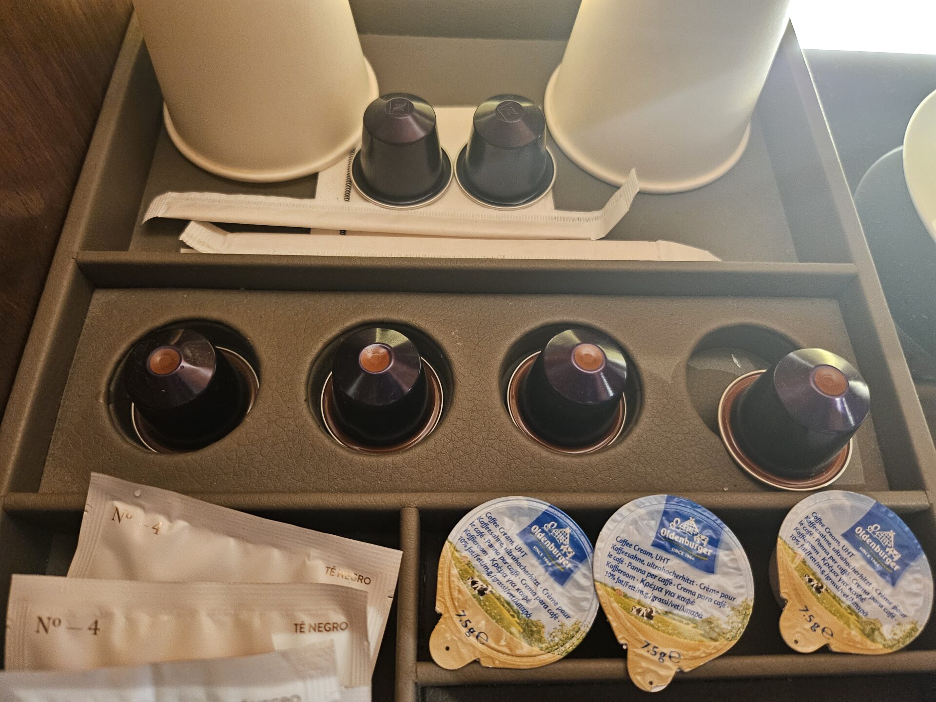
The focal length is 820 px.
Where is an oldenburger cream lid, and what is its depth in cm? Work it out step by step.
Location: (671, 587)
Opposite edges: (658, 495), (682, 669)
Span in the image = √((682 − 658)² + (669 − 495)²) = 176 px
Real span ≈ 4.3 cm
Distance = focal length × real span ÷ span in the image = 820 × 4.3 ÷ 176 = 20.0 cm
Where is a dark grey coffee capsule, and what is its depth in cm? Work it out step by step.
Location: (799, 414)
Opposite edges: (743, 455), (857, 373)
Span in the image = √((857 − 743)² + (455 − 373)²) = 140 px
Real span ≈ 3.6 cm
Distance = focal length × real span ÷ span in the image = 820 × 3.6 ÷ 140 = 21.1 cm
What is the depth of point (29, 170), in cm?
22.1
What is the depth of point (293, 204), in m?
0.258
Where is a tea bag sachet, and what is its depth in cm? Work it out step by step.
Location: (220, 549)
Opposite edges: (82, 520), (394, 579)
Span in the image = √((394 − 82)² + (579 − 520)²) = 318 px
Real span ≈ 7.8 cm
Distance = focal length × real span ÷ span in the image = 820 × 7.8 ÷ 318 = 20.1 cm
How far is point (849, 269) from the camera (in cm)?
23.7
